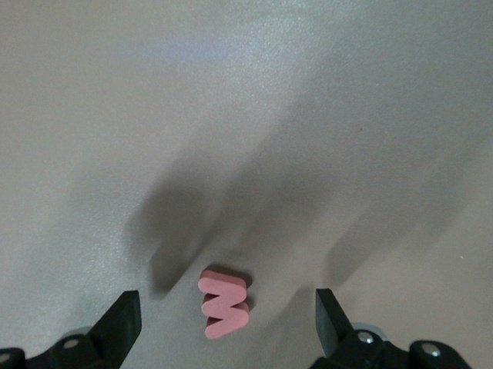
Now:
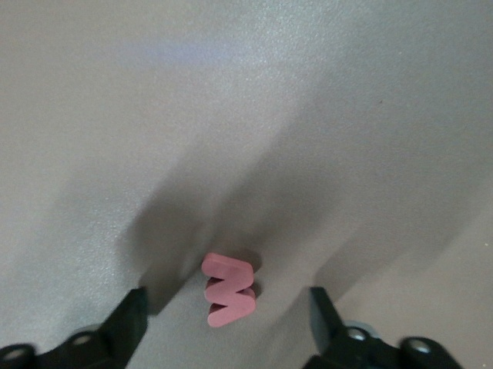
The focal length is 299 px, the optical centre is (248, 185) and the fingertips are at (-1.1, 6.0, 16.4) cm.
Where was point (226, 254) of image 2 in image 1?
[220, 270]
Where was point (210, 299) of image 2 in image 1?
[207, 312]
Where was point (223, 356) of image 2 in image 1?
[220, 364]
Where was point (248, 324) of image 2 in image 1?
[243, 334]
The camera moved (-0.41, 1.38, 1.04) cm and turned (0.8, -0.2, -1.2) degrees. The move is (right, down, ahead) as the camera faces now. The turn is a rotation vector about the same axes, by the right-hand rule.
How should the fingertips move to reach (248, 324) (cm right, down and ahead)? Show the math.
Same point in image 1: (243, 334)
Lens distortion: small, but the shift is too small to rely on once the turn is undone
Estimated depth ≈ 15.6 cm
Right of the camera = (x − centre x) × depth / focal length = (248 − 248) × 15.6 / 299 = 0.0 cm
Down from the camera = (y − centre y) × depth / focal length = (324 − 185) × 15.6 / 299 = 7.3 cm
From the fingertips = (right, down, depth) − fingertips = (0.0, 7.3, 15.6) − (-1.1, 6.0, 16.4) = (1.1, 1.3, -0.8) cm
Between the fingers? maybe
